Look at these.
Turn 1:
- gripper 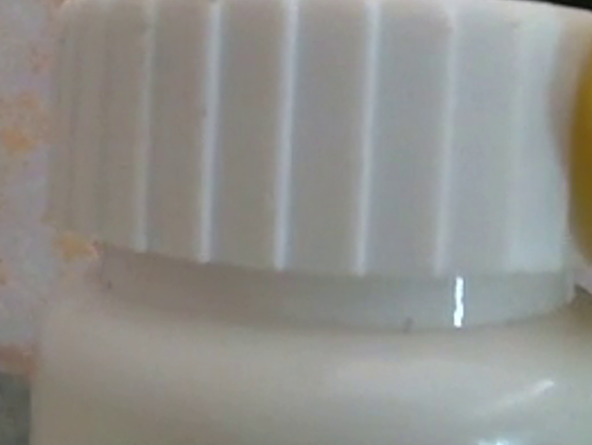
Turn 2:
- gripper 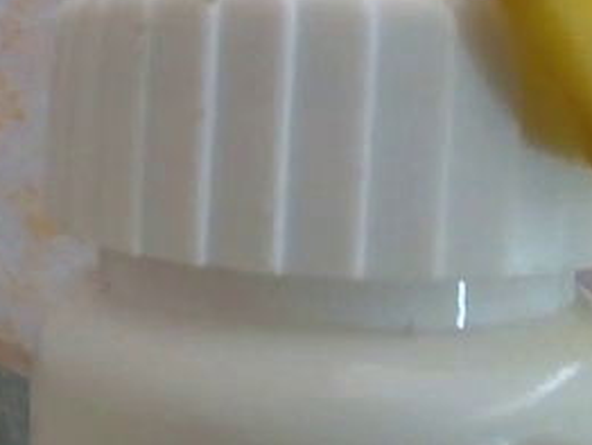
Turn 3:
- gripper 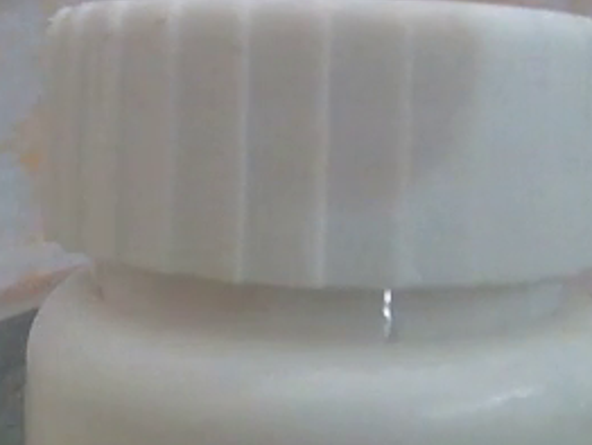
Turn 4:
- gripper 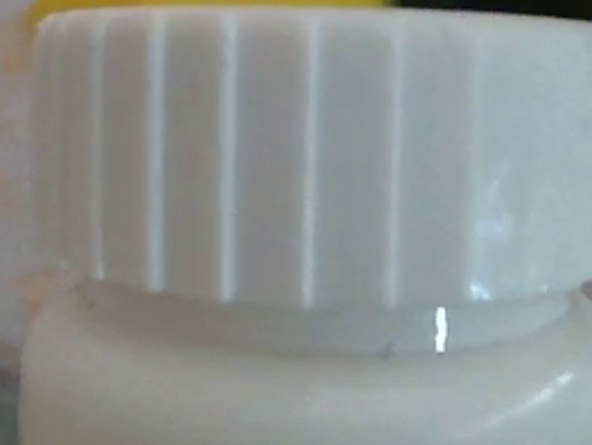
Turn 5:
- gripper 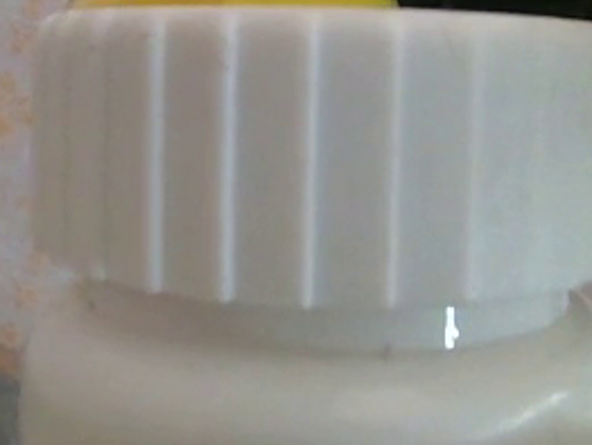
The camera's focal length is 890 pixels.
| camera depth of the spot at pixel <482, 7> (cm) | 14.0 |
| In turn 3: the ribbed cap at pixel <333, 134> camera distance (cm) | 5.1 |
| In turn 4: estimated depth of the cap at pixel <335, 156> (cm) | 4.6 |
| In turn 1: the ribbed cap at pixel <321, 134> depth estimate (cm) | 4.6 |
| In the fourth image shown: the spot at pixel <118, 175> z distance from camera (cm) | 5.0 |
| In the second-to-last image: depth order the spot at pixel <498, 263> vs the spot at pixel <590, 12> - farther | spot at pixel <590, 12> |
